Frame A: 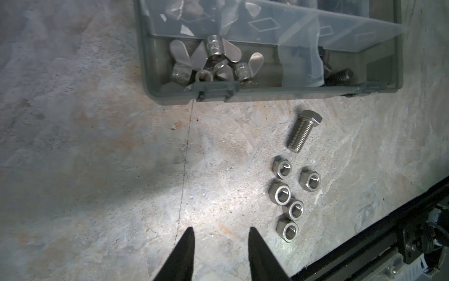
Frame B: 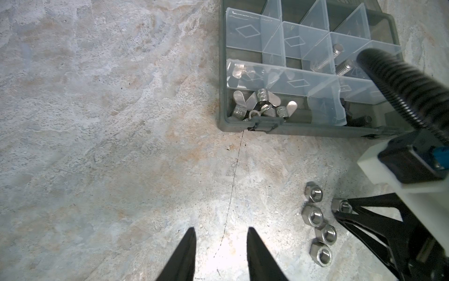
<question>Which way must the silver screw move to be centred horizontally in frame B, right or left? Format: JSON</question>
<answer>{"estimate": "left"}</answer>
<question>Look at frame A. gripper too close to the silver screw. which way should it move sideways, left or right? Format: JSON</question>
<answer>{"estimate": "left"}</answer>
